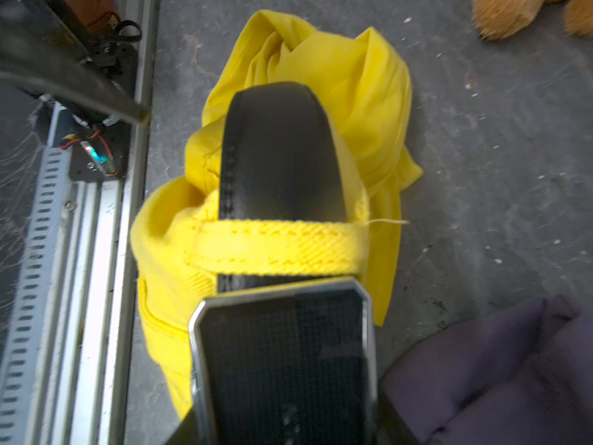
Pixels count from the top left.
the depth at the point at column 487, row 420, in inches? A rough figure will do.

9 in

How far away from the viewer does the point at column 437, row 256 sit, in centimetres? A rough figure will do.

28 cm

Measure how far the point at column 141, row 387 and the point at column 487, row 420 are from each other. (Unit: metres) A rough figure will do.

0.33 m

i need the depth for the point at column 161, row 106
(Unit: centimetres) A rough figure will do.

35 cm

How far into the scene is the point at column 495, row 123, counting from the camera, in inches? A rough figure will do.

12 in

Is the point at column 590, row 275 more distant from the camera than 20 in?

no

